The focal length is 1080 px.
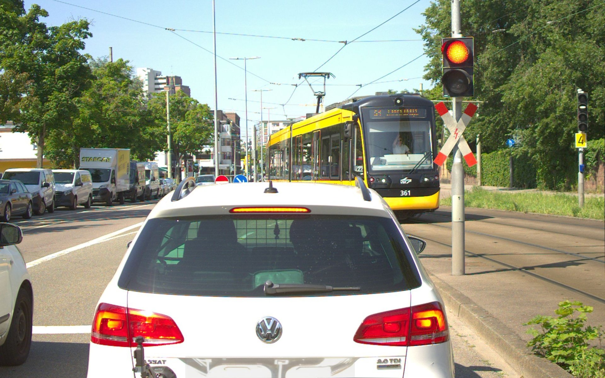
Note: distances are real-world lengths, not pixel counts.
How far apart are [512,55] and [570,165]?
6.50 m

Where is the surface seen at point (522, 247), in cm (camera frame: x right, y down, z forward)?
(385, 107, 1869)

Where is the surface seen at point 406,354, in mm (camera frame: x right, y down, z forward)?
(434, 695, 4451)

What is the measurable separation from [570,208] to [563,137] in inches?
968

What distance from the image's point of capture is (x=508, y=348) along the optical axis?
8.81 metres

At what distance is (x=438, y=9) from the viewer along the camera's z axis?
59576mm

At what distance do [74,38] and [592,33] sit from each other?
26143mm

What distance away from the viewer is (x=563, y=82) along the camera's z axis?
51963 mm

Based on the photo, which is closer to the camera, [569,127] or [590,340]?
[590,340]

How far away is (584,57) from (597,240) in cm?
3215

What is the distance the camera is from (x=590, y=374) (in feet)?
22.7

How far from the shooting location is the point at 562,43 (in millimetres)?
54261

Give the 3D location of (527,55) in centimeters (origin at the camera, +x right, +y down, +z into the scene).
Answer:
(1204, -682, 5718)

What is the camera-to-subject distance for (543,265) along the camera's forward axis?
50.4 ft

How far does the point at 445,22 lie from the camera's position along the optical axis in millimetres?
59043

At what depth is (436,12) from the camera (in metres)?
59.4

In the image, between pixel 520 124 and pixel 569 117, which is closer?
pixel 569 117

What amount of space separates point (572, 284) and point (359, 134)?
1698cm

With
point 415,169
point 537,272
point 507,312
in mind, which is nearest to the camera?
point 507,312

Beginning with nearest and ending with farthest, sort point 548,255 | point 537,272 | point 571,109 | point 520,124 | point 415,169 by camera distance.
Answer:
point 537,272 < point 548,255 < point 415,169 < point 571,109 < point 520,124

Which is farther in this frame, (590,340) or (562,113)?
(562,113)

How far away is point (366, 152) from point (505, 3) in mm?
28503

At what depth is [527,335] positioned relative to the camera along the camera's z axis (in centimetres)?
894
